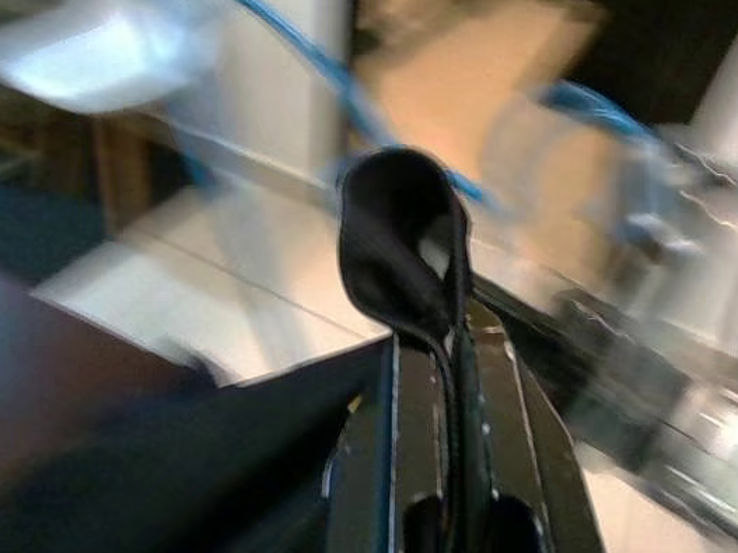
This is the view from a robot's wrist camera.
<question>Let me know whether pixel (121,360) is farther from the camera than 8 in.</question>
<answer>yes</answer>
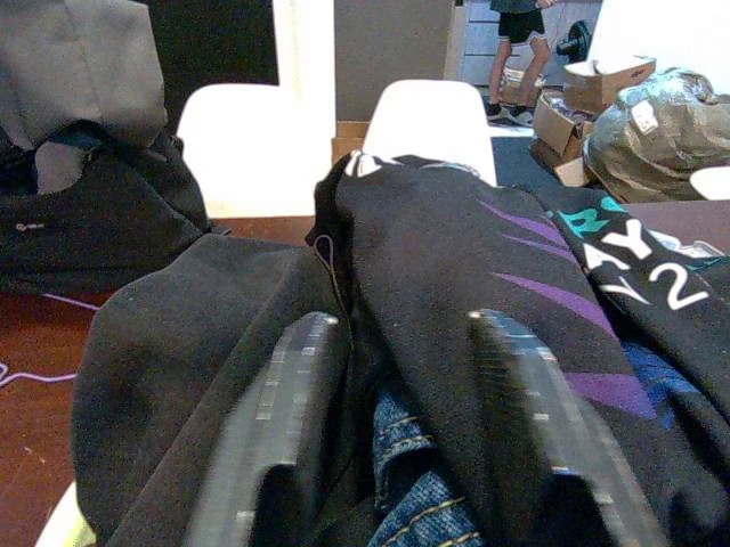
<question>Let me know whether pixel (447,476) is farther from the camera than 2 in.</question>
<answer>yes</answer>
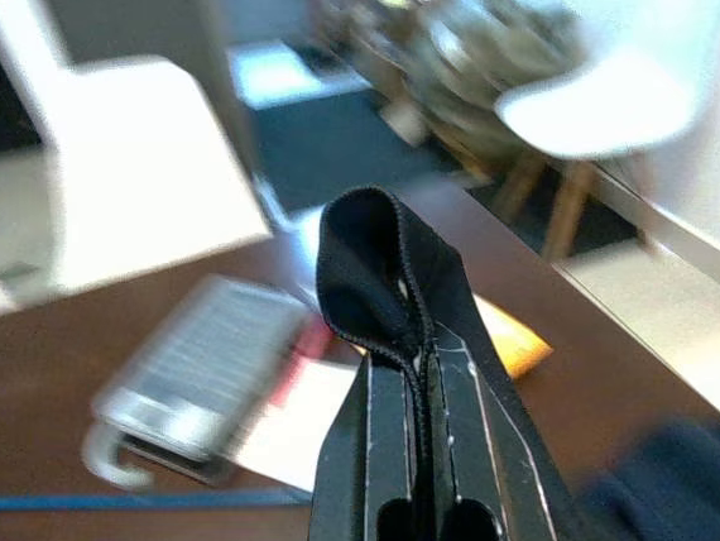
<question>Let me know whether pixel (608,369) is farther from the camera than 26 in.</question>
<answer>no</answer>
